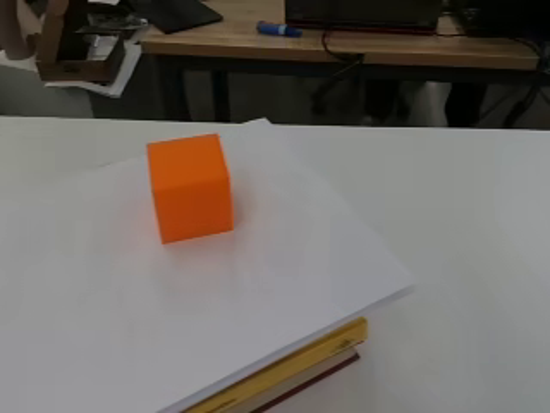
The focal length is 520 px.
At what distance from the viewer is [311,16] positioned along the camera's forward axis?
1263 mm

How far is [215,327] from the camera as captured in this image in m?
0.308

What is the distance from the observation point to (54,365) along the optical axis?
29.3 centimetres

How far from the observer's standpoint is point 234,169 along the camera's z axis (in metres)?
0.414

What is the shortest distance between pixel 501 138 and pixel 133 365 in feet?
2.015

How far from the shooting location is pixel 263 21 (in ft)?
4.382

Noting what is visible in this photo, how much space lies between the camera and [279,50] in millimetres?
1221

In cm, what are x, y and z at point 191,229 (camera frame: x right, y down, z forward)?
(-5.9, 1.6, 35.7)

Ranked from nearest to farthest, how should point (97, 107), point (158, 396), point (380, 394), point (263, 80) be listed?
1. point (158, 396)
2. point (380, 394)
3. point (97, 107)
4. point (263, 80)

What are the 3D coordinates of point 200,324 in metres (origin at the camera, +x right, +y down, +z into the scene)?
(-0.046, 0.070, 0.310)

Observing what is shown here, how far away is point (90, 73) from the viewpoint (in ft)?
5.009

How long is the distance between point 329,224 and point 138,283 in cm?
13.4

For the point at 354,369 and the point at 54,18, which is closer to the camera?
the point at 354,369

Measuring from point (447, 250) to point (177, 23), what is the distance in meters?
0.996

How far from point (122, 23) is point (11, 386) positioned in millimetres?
1620

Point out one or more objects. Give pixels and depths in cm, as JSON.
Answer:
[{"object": "wooden desk", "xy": [344, 47], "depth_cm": 121.5}, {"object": "cube", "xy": [189, 186], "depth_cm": 33.4}, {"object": "white sheet", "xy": [215, 291], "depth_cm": 32.7}]

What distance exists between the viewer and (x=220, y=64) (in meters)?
1.275

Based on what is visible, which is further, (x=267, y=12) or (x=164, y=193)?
(x=267, y=12)
